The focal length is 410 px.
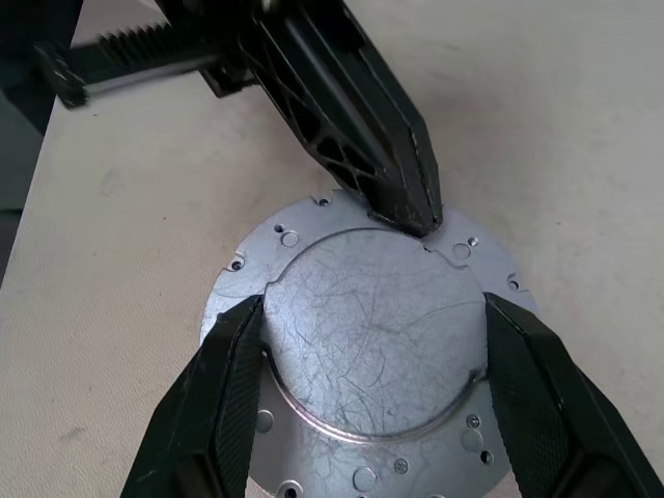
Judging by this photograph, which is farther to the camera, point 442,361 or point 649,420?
point 649,420

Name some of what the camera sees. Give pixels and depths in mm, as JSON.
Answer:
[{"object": "grey disc", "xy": [372, 341], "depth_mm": 99}]

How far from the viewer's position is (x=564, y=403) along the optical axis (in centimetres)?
6.8

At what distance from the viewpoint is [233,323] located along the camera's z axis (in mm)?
90

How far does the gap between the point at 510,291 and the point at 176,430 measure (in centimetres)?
8.6

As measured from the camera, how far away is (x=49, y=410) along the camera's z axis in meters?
0.14

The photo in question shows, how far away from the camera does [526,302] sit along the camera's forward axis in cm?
10.7

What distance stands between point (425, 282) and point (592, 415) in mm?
48

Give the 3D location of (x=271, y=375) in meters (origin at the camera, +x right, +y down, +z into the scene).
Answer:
(-0.013, 0.030, 0.098)

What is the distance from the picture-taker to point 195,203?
170 mm

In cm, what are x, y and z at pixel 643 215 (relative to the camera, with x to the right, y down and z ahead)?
(13.2, -1.3, 16.7)

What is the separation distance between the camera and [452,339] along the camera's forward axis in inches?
3.92

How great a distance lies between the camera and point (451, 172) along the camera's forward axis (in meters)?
0.18

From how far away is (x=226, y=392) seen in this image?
7.1 cm

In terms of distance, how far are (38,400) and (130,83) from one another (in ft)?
0.35

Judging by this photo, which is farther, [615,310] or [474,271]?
[615,310]

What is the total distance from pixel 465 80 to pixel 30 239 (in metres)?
0.21

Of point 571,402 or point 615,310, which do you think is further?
point 615,310
